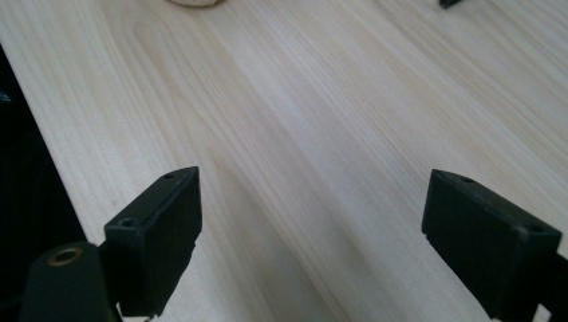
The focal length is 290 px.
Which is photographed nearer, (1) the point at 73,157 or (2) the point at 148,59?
(1) the point at 73,157

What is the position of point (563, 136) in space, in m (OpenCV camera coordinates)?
(0.150, -0.013, 0.156)

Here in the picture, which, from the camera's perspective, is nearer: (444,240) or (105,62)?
(444,240)

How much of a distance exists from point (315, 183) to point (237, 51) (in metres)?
0.090

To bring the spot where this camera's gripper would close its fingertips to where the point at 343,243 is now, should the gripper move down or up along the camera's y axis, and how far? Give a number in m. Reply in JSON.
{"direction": "down", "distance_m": 0.032}

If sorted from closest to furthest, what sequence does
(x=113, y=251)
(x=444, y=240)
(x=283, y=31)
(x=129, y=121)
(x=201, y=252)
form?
1. (x=113, y=251)
2. (x=444, y=240)
3. (x=201, y=252)
4. (x=129, y=121)
5. (x=283, y=31)

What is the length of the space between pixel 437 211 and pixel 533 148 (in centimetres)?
10.8

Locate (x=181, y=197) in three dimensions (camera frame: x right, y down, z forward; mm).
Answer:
(-28, 10, 81)

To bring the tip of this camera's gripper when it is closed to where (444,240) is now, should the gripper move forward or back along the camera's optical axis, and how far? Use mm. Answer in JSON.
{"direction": "back", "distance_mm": 26}

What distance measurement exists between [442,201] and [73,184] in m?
0.161

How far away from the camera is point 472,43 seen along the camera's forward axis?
17.6 centimetres

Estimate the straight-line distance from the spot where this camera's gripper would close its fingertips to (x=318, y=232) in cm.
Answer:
3.8

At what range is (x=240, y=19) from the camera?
17.9 cm

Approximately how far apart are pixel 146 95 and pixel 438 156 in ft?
0.524

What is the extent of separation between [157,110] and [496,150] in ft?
0.595

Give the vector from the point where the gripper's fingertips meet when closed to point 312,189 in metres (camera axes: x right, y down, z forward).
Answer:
(0.006, 0.008, 0.031)

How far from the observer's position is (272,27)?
0.177 m

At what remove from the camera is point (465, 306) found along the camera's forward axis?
12.7cm

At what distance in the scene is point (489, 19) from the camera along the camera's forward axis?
0.600 ft

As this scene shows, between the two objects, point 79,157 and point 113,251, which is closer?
point 113,251

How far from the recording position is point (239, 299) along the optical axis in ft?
0.416

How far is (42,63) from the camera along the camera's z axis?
0.541 feet

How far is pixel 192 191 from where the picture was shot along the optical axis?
0.089m

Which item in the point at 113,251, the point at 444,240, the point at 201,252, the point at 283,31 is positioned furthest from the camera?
the point at 283,31

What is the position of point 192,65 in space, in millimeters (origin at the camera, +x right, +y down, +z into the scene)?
(-52, -55, 167)

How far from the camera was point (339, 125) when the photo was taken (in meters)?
0.156

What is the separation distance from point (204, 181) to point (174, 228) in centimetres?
6.9
